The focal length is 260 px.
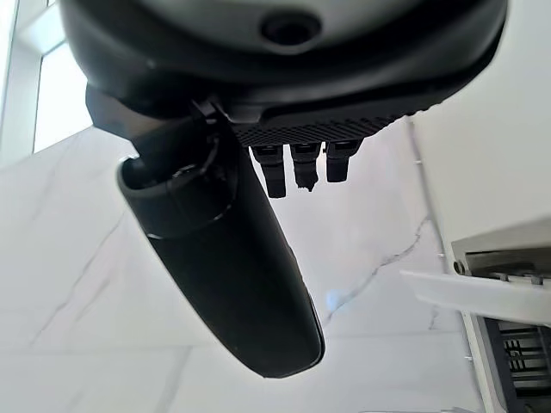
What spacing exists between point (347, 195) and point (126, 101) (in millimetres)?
605

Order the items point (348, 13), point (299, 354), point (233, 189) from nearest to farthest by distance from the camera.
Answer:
point (348, 13)
point (233, 189)
point (299, 354)

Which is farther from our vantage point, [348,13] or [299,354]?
[299,354]

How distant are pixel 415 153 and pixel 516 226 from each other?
346 millimetres

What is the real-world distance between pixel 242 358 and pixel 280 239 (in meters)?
0.041

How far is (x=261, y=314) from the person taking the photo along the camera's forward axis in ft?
0.245

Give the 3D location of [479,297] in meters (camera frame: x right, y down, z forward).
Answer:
(0.198, 0.079, 0.250)

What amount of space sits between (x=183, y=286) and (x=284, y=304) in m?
0.029

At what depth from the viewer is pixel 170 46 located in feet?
0.140

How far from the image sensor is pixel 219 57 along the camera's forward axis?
0.046m

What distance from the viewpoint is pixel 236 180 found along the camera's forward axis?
62 millimetres

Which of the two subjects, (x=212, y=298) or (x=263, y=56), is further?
(x=212, y=298)

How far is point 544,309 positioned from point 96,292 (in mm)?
1035

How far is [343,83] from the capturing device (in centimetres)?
5.0

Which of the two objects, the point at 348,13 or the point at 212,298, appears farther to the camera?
the point at 212,298

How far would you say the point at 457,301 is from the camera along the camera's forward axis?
0.266 m

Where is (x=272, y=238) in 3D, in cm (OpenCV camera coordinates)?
(-0.1, 0.6, 7.2)

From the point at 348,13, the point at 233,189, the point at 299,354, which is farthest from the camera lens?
the point at 299,354

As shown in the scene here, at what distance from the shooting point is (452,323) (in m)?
0.498

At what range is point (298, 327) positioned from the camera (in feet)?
0.262

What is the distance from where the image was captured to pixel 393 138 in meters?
0.602

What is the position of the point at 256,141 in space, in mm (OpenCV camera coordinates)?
(-5, -21, 73)

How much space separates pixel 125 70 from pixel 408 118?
2.215 feet
